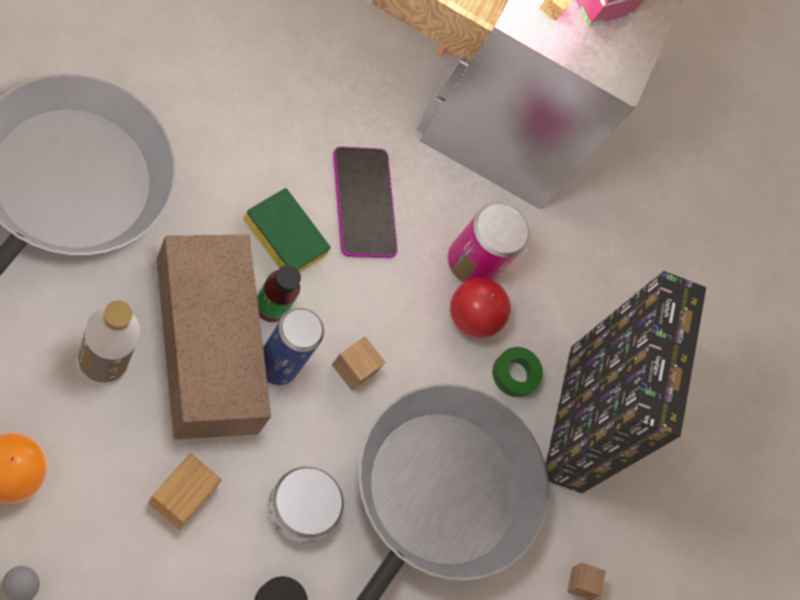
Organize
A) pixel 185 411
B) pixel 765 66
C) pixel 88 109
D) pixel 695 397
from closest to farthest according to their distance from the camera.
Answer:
pixel 185 411
pixel 88 109
pixel 695 397
pixel 765 66

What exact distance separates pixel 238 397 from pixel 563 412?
0.426 m

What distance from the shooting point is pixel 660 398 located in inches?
60.95

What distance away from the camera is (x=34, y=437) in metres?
1.601

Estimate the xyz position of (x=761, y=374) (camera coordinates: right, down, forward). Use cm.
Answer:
(49.1, 10.1, 192.0)

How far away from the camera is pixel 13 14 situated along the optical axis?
1.784 metres

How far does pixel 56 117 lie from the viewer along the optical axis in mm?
1746

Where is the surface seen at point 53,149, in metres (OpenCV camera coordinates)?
(-0.424, -0.184, 1.730)

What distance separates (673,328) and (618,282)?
0.325m

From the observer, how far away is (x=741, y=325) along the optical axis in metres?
1.939

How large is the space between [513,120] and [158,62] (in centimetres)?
46.3

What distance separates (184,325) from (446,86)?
1.500 ft

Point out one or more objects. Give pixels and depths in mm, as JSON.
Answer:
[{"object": "ball", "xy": [20, 583], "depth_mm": 1502}, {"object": "phone", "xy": [364, 202], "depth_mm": 1826}]

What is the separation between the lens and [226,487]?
5.399 ft

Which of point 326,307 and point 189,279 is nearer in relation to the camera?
point 189,279

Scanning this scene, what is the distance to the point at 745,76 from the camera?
2.101 m

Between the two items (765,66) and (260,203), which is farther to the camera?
(765,66)

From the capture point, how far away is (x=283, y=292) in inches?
65.50
